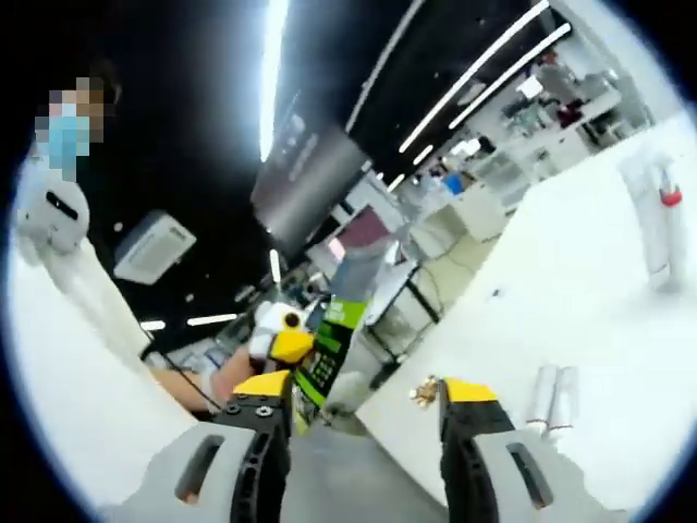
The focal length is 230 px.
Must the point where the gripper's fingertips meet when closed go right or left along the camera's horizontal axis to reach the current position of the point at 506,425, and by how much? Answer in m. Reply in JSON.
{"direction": "right", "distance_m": 0.041}

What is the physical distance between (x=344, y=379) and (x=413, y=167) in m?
4.829

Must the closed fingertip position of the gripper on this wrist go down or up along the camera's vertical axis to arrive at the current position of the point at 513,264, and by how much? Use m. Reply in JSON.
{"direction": "up", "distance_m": 0.077}

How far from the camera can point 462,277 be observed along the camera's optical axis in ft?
8.077

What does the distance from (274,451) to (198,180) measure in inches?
108.46

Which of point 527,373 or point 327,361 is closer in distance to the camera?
point 327,361

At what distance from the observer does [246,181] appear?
257.5 cm

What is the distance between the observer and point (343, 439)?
1.023 ft

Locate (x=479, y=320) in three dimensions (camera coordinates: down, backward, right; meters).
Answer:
(0.105, -0.451, 0.254)

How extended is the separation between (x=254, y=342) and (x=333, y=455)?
207 mm

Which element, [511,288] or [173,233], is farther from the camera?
[173,233]

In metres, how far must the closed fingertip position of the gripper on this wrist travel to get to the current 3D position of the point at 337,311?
0.056

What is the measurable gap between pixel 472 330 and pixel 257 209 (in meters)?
0.967

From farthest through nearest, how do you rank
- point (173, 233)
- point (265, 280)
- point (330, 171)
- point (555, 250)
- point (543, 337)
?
point (265, 280) → point (173, 233) → point (330, 171) → point (555, 250) → point (543, 337)

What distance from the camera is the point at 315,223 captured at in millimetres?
766

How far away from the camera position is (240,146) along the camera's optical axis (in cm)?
199.3

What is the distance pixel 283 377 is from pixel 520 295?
18.84 inches

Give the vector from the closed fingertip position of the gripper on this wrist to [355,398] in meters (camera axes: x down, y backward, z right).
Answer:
(0.758, -1.211, -0.061)

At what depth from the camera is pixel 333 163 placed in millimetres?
590

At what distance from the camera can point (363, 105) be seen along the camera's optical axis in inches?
109.31

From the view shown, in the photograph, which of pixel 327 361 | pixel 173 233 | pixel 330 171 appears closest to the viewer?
pixel 327 361

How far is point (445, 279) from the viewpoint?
277.2cm

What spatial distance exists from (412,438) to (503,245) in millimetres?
629

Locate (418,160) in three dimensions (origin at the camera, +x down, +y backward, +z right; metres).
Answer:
(-2.557, -4.739, 1.269)

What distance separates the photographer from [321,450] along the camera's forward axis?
0.833 feet

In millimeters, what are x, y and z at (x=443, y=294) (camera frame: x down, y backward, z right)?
(248, -2460, 897)

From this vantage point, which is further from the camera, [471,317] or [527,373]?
[471,317]
